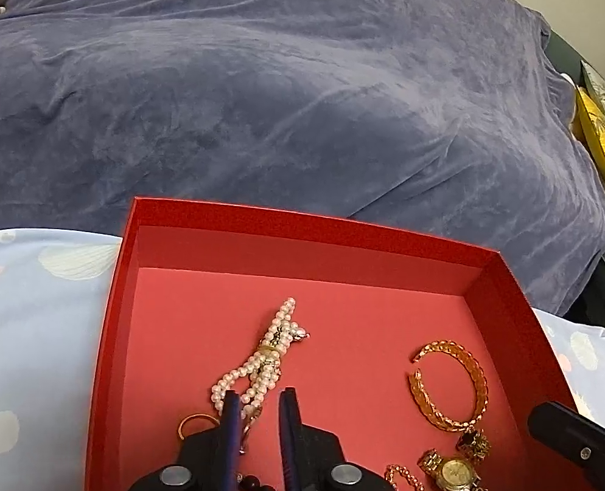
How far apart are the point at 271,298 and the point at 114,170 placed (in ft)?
1.584

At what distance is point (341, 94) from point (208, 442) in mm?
617

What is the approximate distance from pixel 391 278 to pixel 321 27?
2.655 ft

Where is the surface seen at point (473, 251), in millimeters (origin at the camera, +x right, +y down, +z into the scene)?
(119, 1, 243)

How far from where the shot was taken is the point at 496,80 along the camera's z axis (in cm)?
97.3

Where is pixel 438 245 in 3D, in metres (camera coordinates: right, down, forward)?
(0.088, -0.002, 0.233)

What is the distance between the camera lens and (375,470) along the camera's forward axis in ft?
0.512

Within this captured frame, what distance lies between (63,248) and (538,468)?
1.051 ft

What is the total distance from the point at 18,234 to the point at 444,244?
268 millimetres

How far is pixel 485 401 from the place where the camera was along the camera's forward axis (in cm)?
19.9

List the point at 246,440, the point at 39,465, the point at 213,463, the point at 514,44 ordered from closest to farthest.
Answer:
1. the point at 213,463
2. the point at 39,465
3. the point at 246,440
4. the point at 514,44

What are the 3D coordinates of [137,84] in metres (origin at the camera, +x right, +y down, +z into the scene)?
(-0.246, -0.263, 0.514)

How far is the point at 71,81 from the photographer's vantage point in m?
0.484

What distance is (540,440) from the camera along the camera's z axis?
0.439 feet

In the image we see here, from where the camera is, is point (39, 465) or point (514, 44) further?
point (514, 44)

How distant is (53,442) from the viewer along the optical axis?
0.115 m

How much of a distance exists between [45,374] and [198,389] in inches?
2.94

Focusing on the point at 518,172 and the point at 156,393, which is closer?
the point at 156,393

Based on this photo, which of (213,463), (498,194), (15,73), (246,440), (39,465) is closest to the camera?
(213,463)

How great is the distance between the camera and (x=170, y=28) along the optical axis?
0.629 m

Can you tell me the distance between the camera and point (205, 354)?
0.174 m

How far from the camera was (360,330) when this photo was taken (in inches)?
8.56
